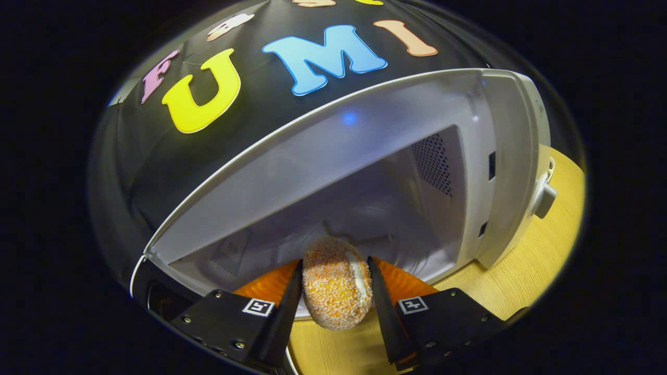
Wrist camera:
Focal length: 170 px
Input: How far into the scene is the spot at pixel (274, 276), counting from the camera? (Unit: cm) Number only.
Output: 10.3
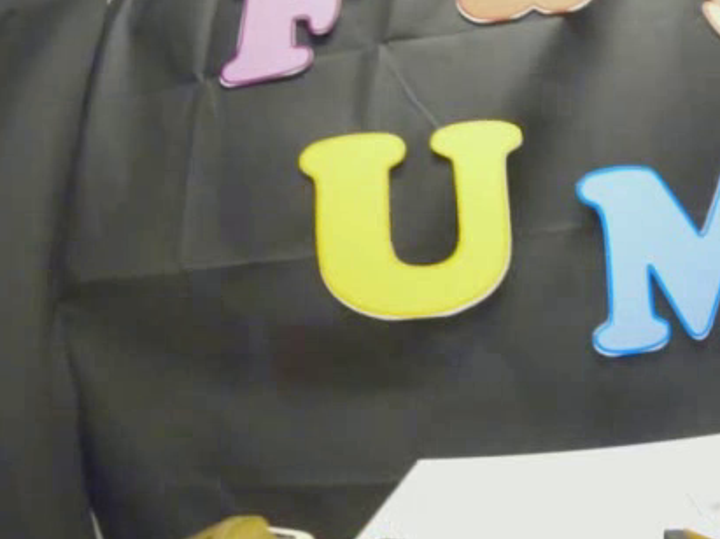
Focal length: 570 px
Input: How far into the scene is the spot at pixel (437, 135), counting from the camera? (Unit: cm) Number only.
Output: 88.4
